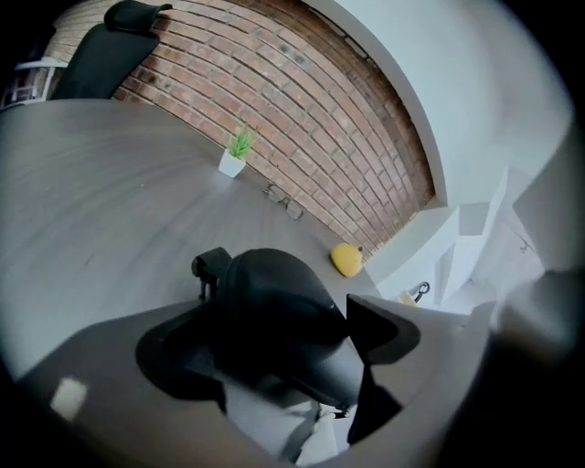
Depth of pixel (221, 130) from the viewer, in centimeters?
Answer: 40.2cm.
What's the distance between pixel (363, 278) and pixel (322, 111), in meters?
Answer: 0.665m.
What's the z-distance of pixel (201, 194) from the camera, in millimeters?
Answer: 186mm.
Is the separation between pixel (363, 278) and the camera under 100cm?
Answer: Yes.
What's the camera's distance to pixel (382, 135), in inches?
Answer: 18.4in.
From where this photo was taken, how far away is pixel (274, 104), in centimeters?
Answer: 38.0cm.
